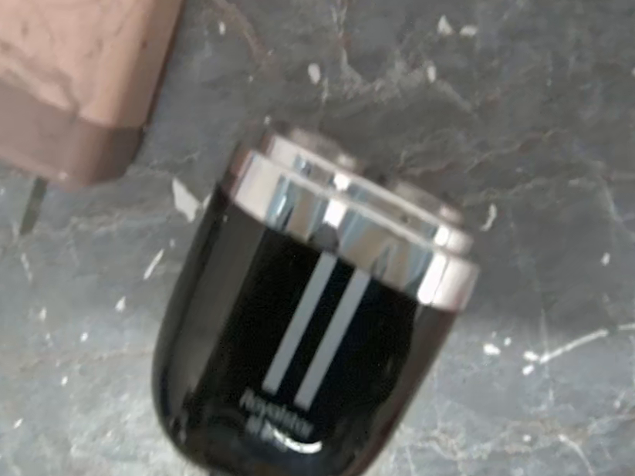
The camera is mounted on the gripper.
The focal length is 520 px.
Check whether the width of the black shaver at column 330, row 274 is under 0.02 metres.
no

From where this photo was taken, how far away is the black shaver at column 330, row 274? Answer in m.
Somewhere near 0.096 metres.

